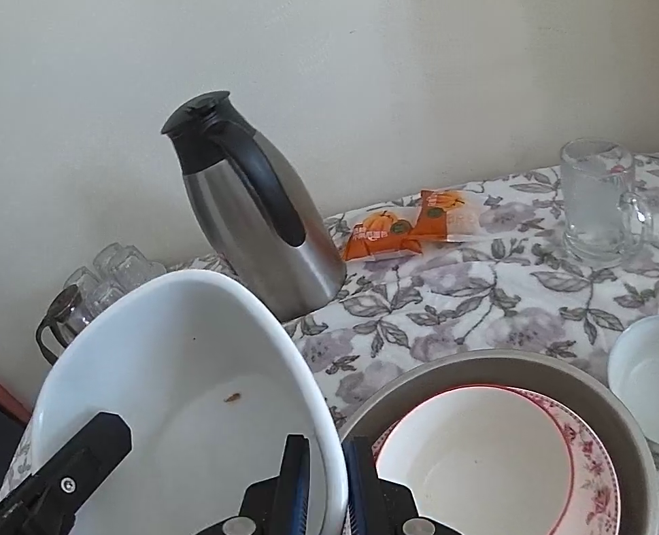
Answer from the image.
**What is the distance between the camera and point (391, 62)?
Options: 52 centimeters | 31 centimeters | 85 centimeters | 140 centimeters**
52 centimeters

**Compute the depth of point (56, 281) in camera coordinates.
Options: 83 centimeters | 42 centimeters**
83 centimeters

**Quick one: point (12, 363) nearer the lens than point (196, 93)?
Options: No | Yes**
No

